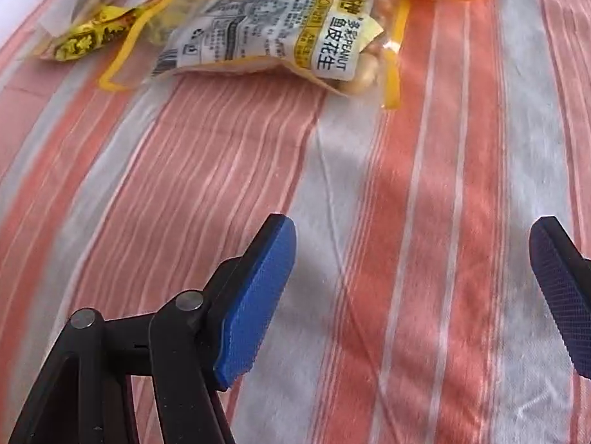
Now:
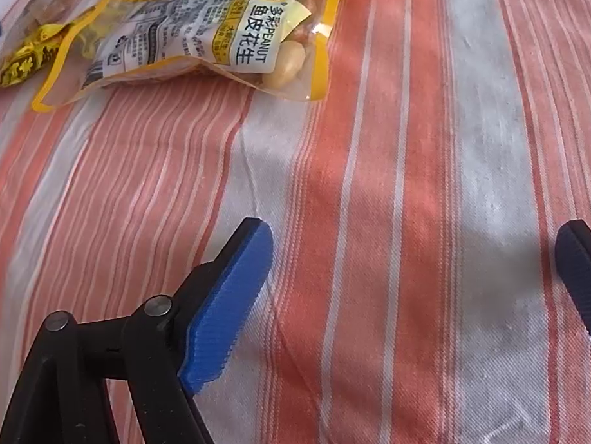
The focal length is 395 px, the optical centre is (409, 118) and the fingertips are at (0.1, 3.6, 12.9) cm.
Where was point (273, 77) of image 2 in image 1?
[351, 84]
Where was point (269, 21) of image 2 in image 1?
[347, 33]
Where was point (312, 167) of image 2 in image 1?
[384, 167]
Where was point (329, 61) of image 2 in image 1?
[399, 75]
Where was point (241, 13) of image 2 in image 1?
[321, 22]
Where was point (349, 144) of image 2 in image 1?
[415, 149]
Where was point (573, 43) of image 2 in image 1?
out of view
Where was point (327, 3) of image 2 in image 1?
[396, 22]
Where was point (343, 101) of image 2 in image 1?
[411, 111]
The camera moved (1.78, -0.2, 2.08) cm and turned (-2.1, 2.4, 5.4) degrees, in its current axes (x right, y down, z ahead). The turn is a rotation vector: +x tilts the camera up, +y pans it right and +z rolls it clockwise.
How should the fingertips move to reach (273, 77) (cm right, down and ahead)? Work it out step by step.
Match in image 1: (351, 84)
Lens distortion: too large to triangulate
Depth ≈ 13.8 cm
Right of the camera ≈ -5.0 cm
Down from the camera ≈ -1.5 cm
From the fingertips = (right, down, depth) - fingertips = (-5.0, -1.5, 13.8) - (0.1, 3.6, 12.9) = (-5.1, -5.1, 0.9) cm
If I closed now, would that point be between the fingertips? no
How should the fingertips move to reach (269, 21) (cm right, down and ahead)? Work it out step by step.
Match in image 1: (347, 33)
Lens distortion: too large to triangulate
Depth ≈ 14.7 cm
Right of the camera ≈ -5.6 cm
Down from the camera ≈ -3.9 cm
From the fingertips = (right, down, depth) - fingertips = (-5.6, -3.9, 14.7) - (0.1, 3.6, 12.9) = (-5.7, -7.5, 1.8) cm
If I closed now, would that point be between the fingertips? no
